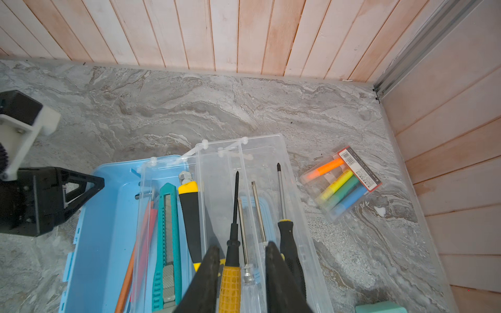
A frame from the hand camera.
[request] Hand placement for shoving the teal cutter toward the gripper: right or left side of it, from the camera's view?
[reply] Left.
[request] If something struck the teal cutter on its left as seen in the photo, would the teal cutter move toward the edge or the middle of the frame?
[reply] The middle.
